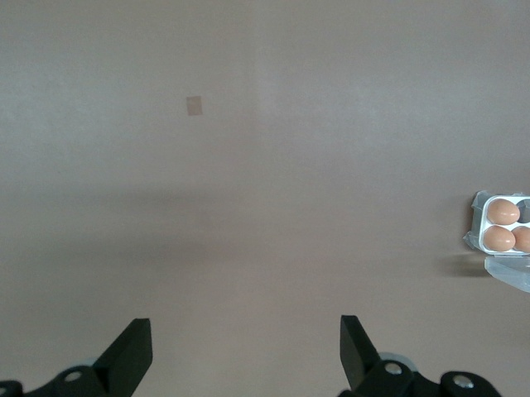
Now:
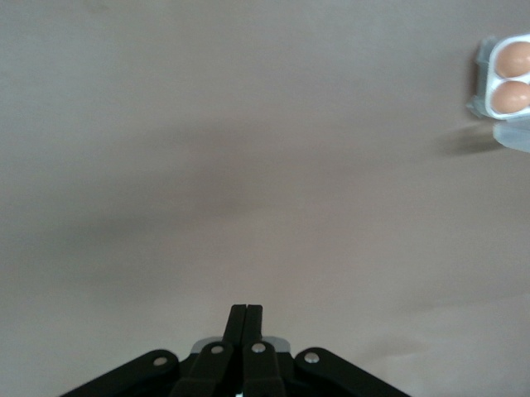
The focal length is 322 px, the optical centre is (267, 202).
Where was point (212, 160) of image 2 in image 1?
[251, 242]
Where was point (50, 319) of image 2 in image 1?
[46, 365]
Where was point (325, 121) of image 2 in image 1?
[350, 229]
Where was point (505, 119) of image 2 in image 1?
[493, 254]
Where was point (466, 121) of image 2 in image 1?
[462, 249]
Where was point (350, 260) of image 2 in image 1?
hidden
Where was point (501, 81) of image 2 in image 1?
[491, 225]
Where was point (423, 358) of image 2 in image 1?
out of view
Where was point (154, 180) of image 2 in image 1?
[196, 249]
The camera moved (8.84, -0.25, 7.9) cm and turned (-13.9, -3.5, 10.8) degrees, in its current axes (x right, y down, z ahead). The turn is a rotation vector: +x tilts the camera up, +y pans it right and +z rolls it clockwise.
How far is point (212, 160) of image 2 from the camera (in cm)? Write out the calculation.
In image 1: (251, 242)
Lens distortion: small
Corrected for the turn = (251, 242) rotated by (13.9, 3.5, -10.8) degrees = (271, 164)
Shift in x = 271 - 212 = 59 px
Pixels from centre = 271 - 267 = 4 px
Depth = (focal length · move right - pixels from centre · move ahead) / shift = (322 · 8.84 - 4 · 7.9) / 59 = (2846.48 - 31.6) / 59 = 2814.88 / 59 = 47.7 cm
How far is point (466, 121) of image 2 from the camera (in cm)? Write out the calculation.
In image 1: (462, 249)
Lens distortion: small
Corrected for the turn = (462, 249) rotated by (13.9, 3.5, -10.8) degrees = (490, 130)
Shift in x = 490 - 466 = 24 px
Pixels from centre = 490 - 267 = 223 px
Depth = (focal length · move right - pixels from centre · move ahead) / shift = (322 · 8.84 - 223 · 7.9) / 24 = (2846.48 - 1761.7) / 24 = 1084.78 / 24 = 45.2 cm
